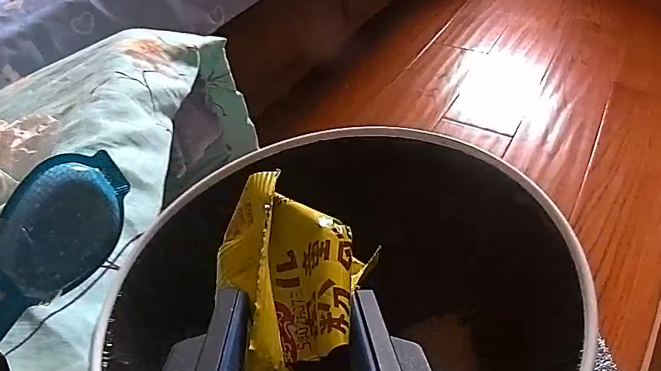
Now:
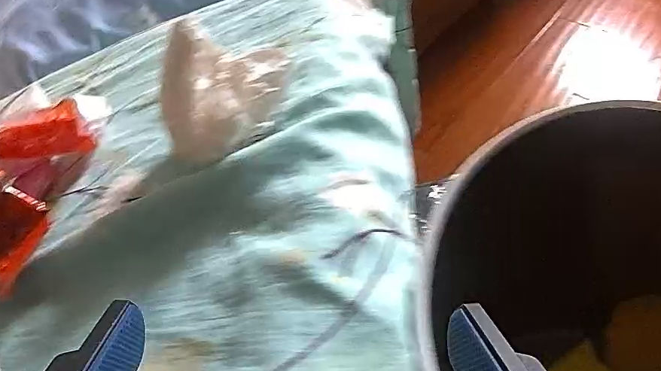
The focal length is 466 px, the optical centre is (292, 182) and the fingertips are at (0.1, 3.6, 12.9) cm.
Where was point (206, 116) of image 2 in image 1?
out of view
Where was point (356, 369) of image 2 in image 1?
[34, 370]
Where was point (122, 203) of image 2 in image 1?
out of view
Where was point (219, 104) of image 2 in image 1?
out of view
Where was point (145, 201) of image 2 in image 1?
out of view
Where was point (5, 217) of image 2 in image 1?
out of view
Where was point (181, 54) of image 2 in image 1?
out of view
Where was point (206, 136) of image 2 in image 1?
out of view
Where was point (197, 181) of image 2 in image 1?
out of view
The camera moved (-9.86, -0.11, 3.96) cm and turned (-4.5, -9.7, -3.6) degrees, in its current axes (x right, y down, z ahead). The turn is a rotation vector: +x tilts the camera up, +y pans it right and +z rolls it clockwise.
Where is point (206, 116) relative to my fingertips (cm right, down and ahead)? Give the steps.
Match in image 1: out of view, so can't triangulate
Depth: about 20.6 cm
Right of the camera = (x - centre x) * depth / focal length = (206 - 292) * 20.6 / 466 = -3.8 cm
Down from the camera = (y - centre y) * depth / focal length = (116 - 182) * 20.6 / 466 = -2.9 cm
From the fingertips = (right, down, depth) - fingertips = (-3.8, -2.9, 20.6) - (0.1, 3.6, 12.9) = (-3.9, -6.5, 7.7) cm
Between the fingers? no
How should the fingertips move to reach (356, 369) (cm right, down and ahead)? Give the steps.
Match in image 1: (34, 370)
Lens distortion: too large to triangulate
Depth: about 13.4 cm
Right of the camera: about 2.0 cm
Down from the camera: about 5.8 cm
From the fingertips = (right, down, depth) - fingertips = (2.0, 5.8, 13.4) - (0.1, 3.6, 12.9) = (1.9, 2.2, 0.5) cm
Between the fingers? no
